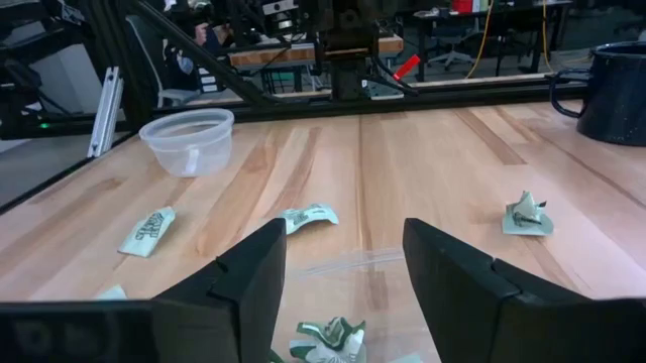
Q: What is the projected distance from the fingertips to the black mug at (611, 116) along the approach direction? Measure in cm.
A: That'd be 24.4 cm.
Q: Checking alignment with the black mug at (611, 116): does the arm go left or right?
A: Should be right.
